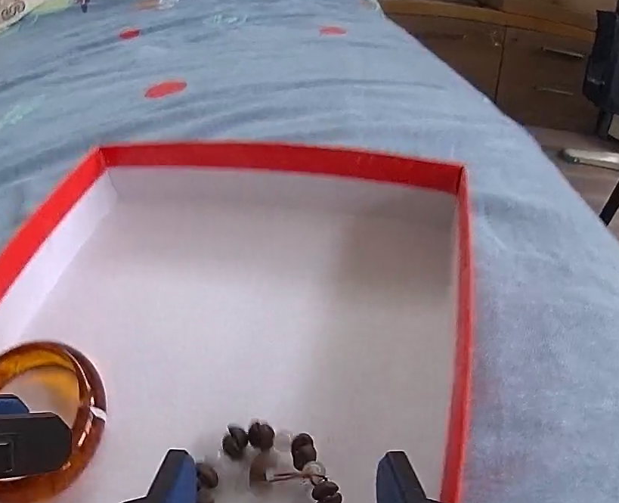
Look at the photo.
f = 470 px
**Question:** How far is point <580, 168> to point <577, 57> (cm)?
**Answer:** 43.2

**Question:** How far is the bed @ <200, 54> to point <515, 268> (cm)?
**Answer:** 48.9

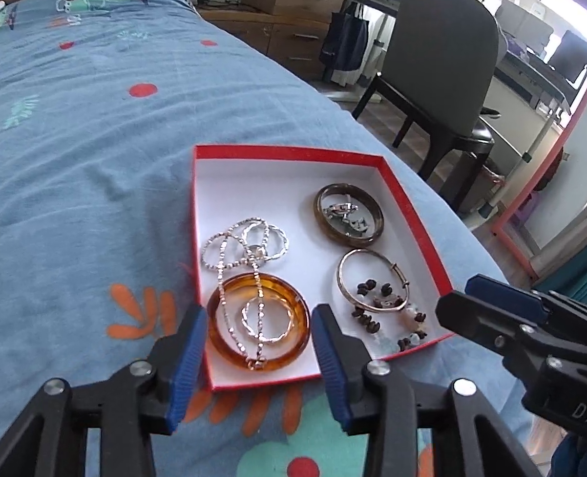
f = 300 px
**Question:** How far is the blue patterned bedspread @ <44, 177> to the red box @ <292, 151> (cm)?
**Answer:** 25.8

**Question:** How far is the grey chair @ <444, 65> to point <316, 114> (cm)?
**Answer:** 62.0

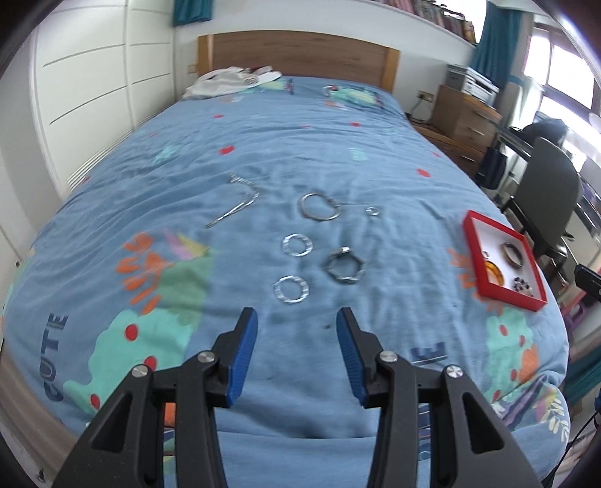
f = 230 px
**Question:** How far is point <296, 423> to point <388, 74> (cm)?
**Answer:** 204.9

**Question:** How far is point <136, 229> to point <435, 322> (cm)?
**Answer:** 48.6

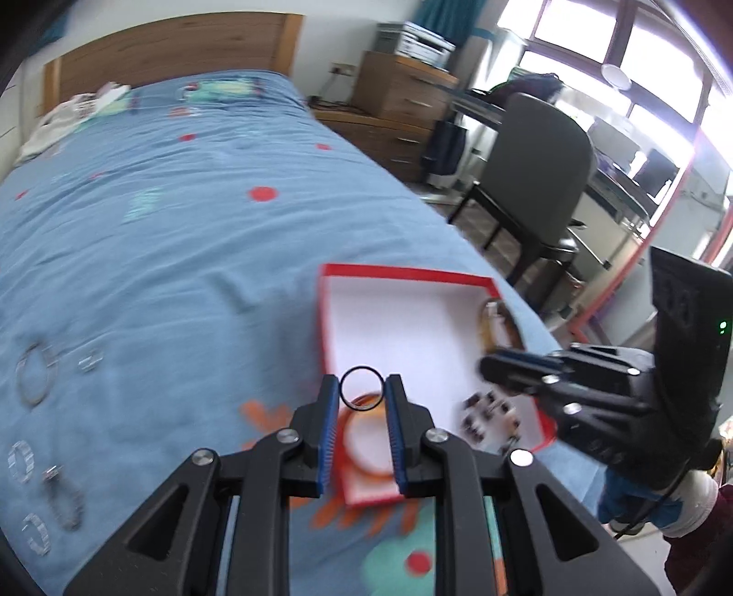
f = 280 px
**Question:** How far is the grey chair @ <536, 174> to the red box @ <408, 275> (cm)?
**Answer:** 77.8

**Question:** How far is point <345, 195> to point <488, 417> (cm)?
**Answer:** 37.6

